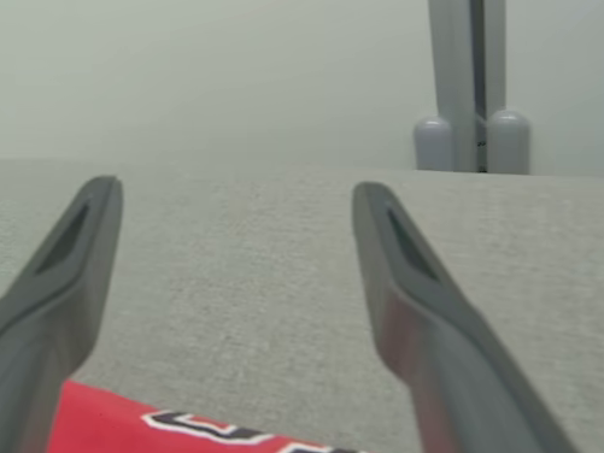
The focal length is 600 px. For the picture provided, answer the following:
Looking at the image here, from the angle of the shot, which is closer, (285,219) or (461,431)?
(461,431)

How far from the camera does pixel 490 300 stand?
254mm

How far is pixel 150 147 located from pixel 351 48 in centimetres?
32.4

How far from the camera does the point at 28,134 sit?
0.87 metres

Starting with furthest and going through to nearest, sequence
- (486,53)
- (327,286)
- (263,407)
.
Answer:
(486,53) > (327,286) > (263,407)

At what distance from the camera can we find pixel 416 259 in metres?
0.09

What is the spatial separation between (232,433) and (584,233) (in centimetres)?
18.9

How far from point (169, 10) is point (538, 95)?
0.40m

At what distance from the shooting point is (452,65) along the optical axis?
0.59 metres

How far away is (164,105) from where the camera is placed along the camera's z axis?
2.416ft

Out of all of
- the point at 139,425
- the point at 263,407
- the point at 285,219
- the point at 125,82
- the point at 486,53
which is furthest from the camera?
the point at 125,82

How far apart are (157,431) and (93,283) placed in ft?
0.37

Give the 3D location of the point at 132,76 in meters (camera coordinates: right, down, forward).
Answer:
(-0.216, -0.191, 0.724)

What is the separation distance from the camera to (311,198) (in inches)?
13.92

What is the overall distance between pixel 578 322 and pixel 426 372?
182 mm

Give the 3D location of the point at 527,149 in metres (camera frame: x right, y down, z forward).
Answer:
(0.227, -0.079, 0.622)

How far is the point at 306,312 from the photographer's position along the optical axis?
26.6 cm

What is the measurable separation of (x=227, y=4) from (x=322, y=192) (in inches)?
13.67

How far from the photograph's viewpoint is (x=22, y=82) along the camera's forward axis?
803 mm

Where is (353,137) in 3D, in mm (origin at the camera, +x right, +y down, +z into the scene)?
(57, -101, 672)

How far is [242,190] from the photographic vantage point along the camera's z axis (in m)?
0.38

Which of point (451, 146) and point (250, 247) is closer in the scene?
point (250, 247)
